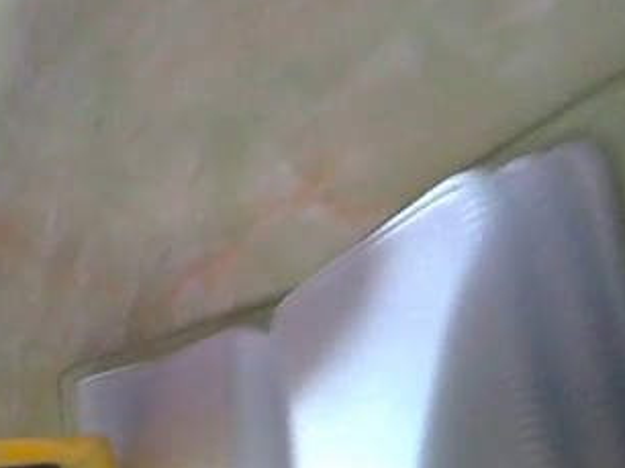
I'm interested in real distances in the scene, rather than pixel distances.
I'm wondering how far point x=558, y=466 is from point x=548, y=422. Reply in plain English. A straight line from point x=548, y=422 to point x=558, y=466 would be 0.6 centimeters long.
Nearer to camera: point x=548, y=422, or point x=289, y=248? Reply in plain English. In this photo, of point x=548, y=422 and point x=289, y=248, the one closer to the camera is point x=548, y=422.
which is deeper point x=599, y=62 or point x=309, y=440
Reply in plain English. Looking at point x=599, y=62 and point x=309, y=440, the one further back is point x=309, y=440.
